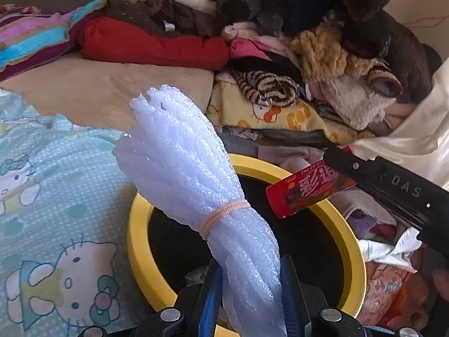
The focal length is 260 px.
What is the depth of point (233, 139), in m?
0.865
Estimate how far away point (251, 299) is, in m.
0.101
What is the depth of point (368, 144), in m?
0.796
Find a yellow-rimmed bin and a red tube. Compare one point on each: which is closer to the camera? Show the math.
Yellow-rimmed bin: pixel (352, 253), depth ≈ 30.0 cm
Red tube: pixel (306, 191), depth ≈ 22.9 cm
Depths: 22.9 < 30.0
Answer: red tube
